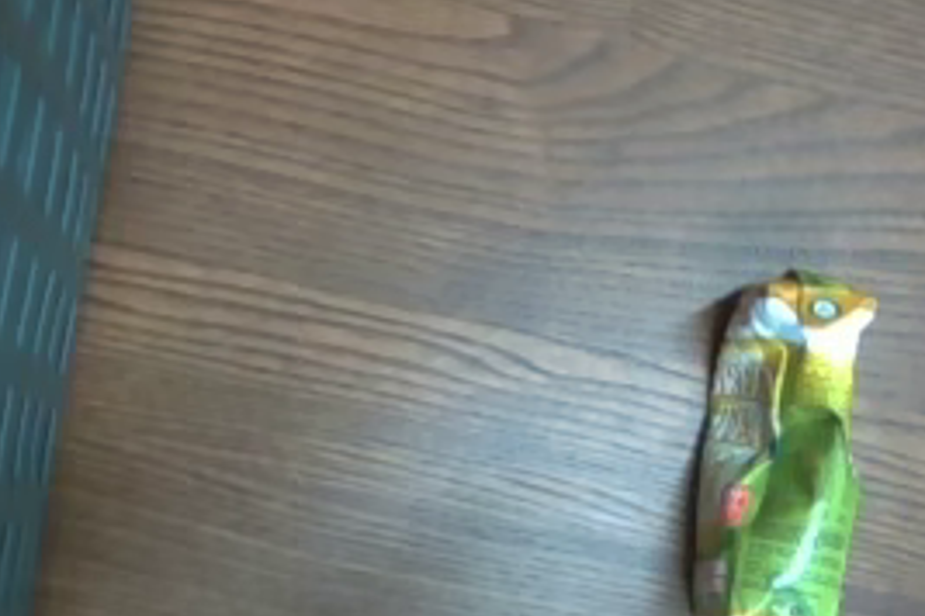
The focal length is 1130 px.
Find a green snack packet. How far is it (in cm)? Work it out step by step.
Location: (777, 479)
Endpoints: (699, 454), (855, 468)
Apparent size = √((855 − 699)² + (468 − 454)²) = 157 px
True size ≈ 5.7 cm
Depth = focal length × true size / apparent size = 1130 × 5.7 / 157 = 41.0 cm
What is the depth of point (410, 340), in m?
0.427
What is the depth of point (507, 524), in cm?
42.6
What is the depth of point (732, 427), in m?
0.414
